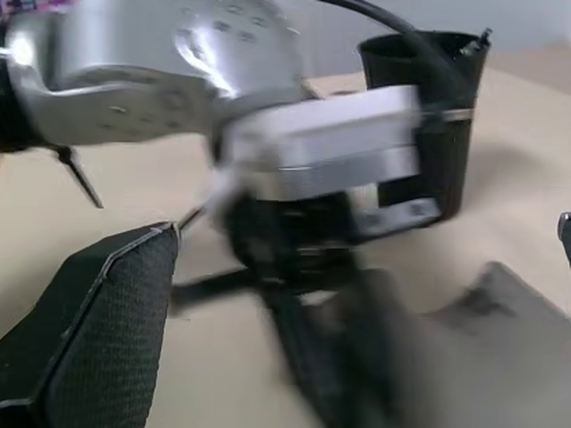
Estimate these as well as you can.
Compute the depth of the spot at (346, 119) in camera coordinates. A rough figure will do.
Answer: About 0.17 m.
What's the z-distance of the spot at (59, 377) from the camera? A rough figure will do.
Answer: About 0.06 m.
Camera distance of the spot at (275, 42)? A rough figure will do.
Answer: About 0.22 m.
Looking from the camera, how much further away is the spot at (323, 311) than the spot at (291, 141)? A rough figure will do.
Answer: About 0.04 m.
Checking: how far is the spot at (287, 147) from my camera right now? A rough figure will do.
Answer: About 0.18 m.
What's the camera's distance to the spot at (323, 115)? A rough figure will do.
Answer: About 0.18 m.
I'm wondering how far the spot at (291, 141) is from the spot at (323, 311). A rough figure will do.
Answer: About 0.07 m.
